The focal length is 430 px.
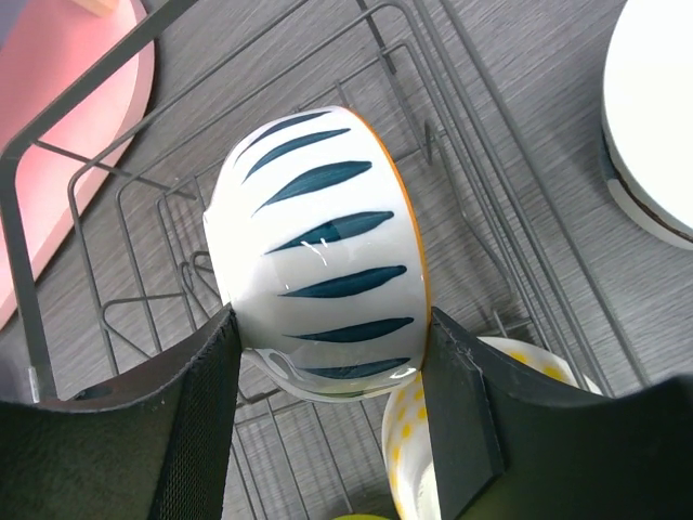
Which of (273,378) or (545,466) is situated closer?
(545,466)

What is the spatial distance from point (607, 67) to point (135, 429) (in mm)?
162

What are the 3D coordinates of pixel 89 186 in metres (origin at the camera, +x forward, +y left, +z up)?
(0.347, 0.213, 0.062)

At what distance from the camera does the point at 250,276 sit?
123mm

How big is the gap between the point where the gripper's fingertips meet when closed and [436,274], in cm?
11.5

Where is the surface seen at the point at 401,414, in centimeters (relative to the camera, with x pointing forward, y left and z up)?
(16.4, -2.1, -5.9)

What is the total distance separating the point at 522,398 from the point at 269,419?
254mm

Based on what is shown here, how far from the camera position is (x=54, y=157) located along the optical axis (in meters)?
0.362

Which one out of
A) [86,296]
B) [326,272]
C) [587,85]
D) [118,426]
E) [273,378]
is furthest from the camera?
[86,296]

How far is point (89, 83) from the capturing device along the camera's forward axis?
0.216m

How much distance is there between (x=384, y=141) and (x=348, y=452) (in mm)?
198

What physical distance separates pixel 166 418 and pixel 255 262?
5.3 centimetres

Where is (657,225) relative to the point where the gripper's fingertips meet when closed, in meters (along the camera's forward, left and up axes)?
(0.009, -0.120, 0.032)

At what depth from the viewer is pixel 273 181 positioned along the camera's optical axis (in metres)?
0.123

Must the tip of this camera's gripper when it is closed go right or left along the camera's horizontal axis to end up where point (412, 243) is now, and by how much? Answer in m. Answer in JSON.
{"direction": "right", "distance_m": 0.021}

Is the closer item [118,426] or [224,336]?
[118,426]

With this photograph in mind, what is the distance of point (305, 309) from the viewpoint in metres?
0.120

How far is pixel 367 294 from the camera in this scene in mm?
117

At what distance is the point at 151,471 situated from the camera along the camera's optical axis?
0.072 meters

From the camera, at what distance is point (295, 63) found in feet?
0.943

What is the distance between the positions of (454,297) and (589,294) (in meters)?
0.069

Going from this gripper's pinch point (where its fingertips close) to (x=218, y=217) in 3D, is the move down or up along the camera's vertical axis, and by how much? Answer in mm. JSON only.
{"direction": "up", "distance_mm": 32}

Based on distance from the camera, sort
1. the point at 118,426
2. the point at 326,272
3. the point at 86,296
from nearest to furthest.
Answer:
the point at 118,426
the point at 326,272
the point at 86,296

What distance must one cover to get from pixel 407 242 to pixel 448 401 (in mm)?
44

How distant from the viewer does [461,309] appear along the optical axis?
9.58 inches

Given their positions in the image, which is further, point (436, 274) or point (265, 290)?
point (436, 274)

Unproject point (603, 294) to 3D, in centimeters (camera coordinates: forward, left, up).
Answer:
(21.5, -13.1, -1.6)
